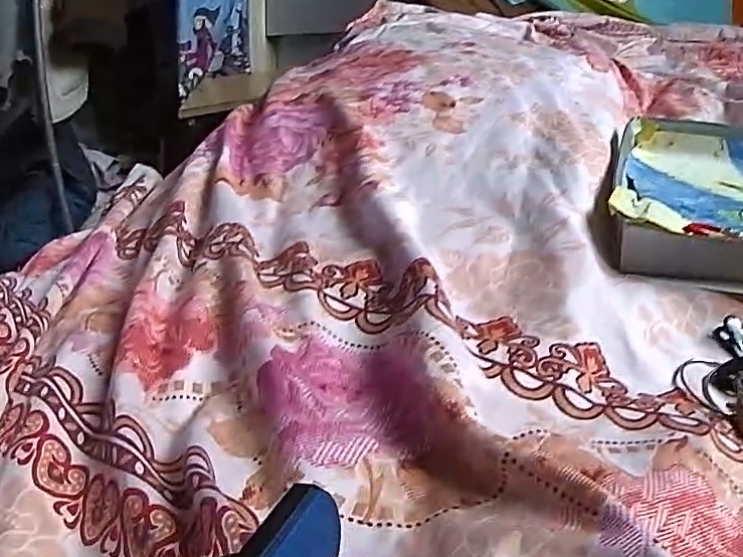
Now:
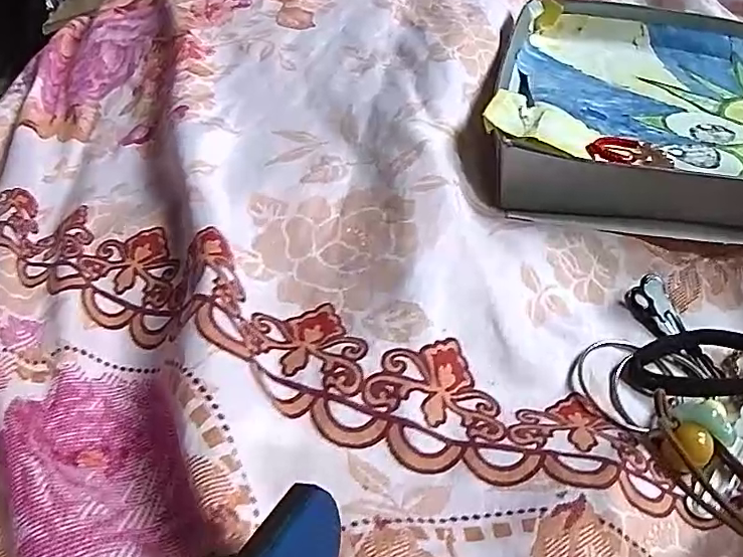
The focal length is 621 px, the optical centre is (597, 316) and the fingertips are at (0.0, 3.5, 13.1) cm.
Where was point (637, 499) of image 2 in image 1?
[723, 448]
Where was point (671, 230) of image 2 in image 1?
out of view
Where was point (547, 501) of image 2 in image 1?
[662, 437]
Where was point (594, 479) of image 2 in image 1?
[693, 429]
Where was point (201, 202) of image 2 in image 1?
[411, 244]
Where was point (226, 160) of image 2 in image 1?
[416, 222]
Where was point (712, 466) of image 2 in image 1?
out of view
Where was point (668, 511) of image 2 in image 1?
out of view
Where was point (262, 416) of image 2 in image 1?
[472, 370]
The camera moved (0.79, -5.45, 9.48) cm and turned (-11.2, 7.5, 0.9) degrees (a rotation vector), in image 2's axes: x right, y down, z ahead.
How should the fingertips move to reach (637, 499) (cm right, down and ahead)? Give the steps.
In image 1: (723, 448)
Lens distortion: small
Corrected for the turn = (723, 448) rotated by (11.2, -7.5, -0.9) degrees = (639, 322)
Parallax in y = 322 - 499 = -177 px
Pixels from centre = 322 - 316 = 6 px
Depth = (focal length · move down - pixels from centre · move ahead) / parallax = (621 · (-5.45) - 6 · 9.48) / (-177) = (-3384.45 - 56.88) / (-177) = -3441.33 / (-177) = 19.4 cm
Right of the camera ≈ 1.3 cm
Down from the camera ≈ 5.9 cm
Offset = (right, down, depth) - fingertips = (1.3, 5.9, 19.4) - (0.0, 3.5, 13.1) = (1.3, 2.4, 6.3) cm
Between the fingers? no
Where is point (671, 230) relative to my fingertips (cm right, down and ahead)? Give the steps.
In image 1: out of view, so can't triangulate
Depth ≈ 29.2 cm
Right of the camera = (x - centre x) · depth / focal length = (671 - 597) · 29.2 / 621 = 3.5 cm
Down from the camera = (y - centre y) · depth / focal length = (230 - 316) · 29.2 / 621 = -4.0 cm
Offset = (right, down, depth) - fingertips = (3.5, -4.0, 29.2) - (0.0, 3.5, 13.1) = (3.5, -7.5, 16.1) cm
Between the fingers? no
